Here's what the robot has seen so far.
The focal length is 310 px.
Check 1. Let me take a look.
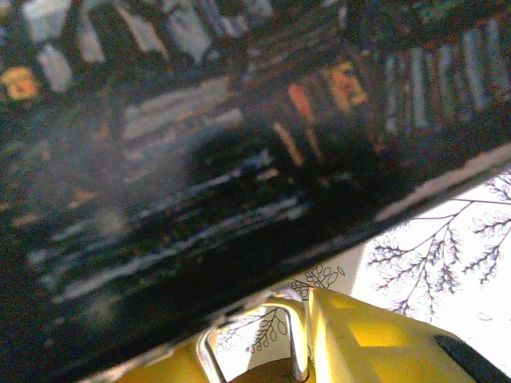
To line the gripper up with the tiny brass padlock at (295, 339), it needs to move one centimetre right.
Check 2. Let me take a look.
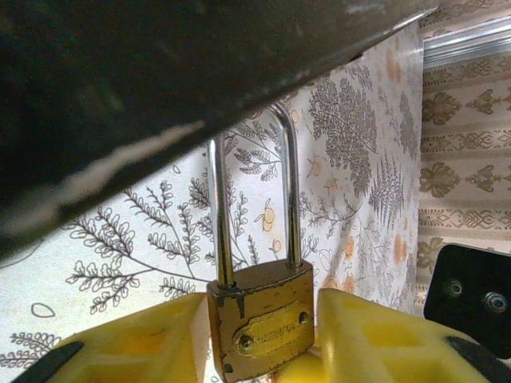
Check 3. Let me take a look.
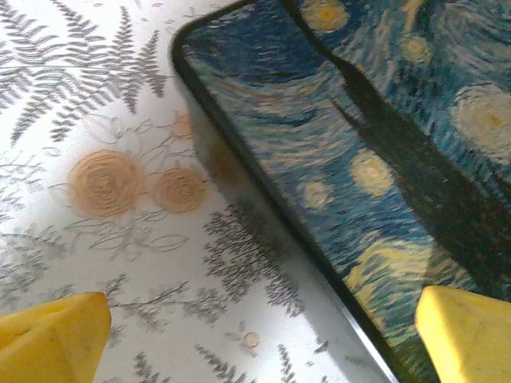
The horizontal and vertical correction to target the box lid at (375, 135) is four centimetres right and four centimetres up.
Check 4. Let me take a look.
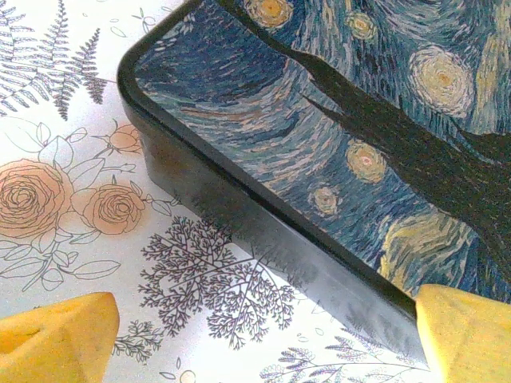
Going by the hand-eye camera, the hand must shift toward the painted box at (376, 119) up.
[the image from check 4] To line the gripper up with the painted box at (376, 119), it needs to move four centimetres right.
